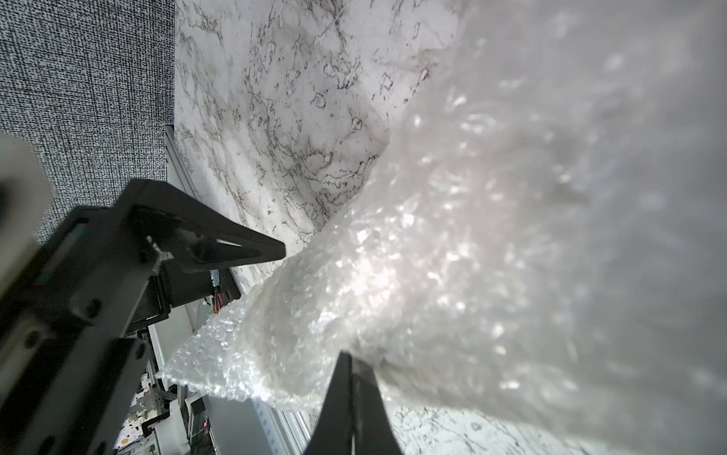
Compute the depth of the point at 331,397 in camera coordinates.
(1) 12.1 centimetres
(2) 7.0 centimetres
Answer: (2)
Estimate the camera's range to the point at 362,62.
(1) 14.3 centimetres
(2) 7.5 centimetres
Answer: (1)
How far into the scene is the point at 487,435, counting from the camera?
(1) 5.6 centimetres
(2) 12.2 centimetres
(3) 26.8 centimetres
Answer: (2)
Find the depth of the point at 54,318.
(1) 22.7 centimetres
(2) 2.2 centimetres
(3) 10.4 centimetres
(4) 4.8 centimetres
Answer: (3)
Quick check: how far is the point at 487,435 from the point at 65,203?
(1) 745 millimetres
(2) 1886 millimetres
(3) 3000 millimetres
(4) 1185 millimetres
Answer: (1)
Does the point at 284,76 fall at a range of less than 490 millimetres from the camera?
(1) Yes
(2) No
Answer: (1)
